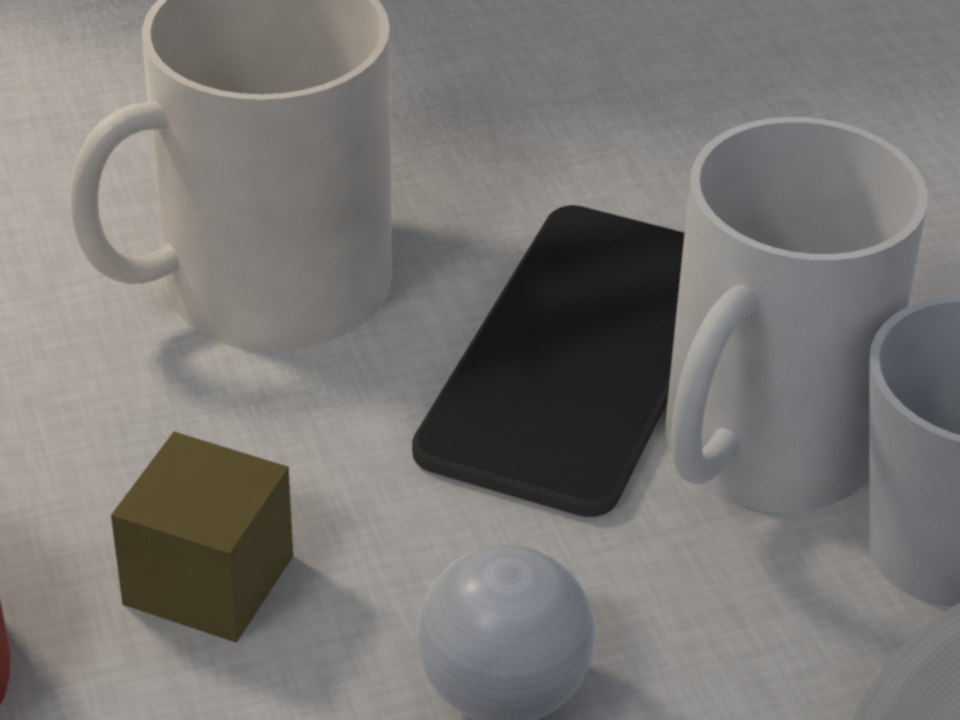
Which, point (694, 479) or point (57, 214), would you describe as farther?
point (57, 214)

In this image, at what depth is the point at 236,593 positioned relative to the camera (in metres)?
0.712

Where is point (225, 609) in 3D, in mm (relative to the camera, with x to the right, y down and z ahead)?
(-81, 79, 716)

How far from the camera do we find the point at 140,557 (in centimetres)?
71.6

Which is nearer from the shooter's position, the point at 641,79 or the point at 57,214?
the point at 57,214

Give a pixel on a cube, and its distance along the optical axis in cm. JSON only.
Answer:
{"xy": [203, 536], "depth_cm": 70.2}

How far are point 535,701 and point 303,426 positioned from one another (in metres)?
0.169

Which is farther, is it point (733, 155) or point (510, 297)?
point (510, 297)

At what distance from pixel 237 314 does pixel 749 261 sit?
0.683 ft

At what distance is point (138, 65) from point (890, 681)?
0.451 metres

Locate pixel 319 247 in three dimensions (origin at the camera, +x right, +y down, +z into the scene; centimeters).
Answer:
(-5.7, -4.0, 80.5)

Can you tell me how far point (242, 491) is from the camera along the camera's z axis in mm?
717

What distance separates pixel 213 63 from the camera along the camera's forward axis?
83.8cm

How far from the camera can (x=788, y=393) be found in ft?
2.418

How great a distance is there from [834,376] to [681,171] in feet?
0.673

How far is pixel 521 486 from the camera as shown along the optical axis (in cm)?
77.1

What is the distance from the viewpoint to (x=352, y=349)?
0.833 meters

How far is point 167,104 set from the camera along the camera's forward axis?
776mm
